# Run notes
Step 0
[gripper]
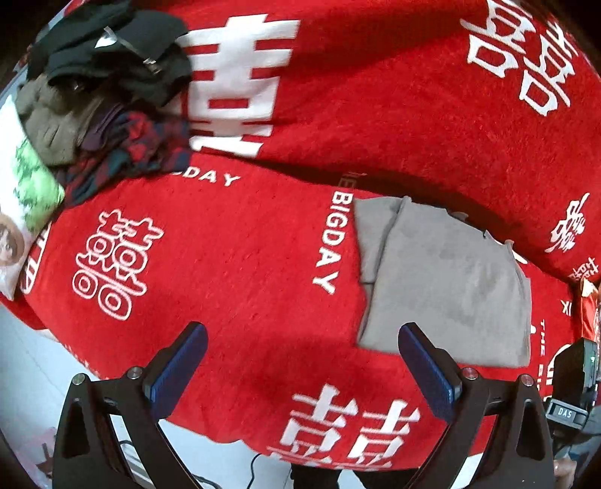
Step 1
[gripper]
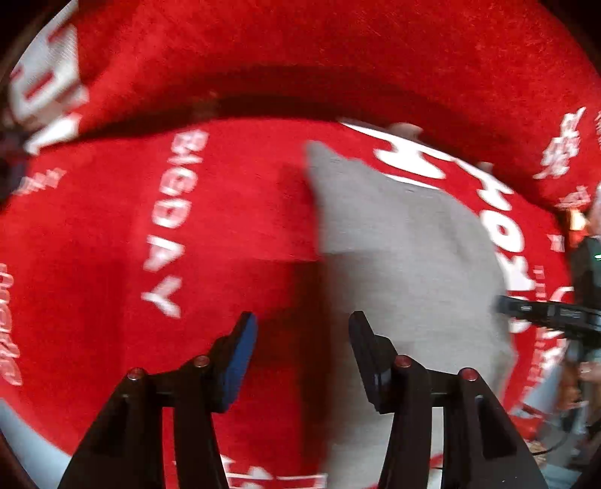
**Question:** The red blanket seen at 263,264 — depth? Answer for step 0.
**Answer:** 35.4cm

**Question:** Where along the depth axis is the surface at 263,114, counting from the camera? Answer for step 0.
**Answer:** 35.1cm

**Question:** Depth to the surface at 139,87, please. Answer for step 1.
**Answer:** 15.8cm

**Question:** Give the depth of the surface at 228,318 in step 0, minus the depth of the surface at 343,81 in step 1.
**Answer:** 12.1cm

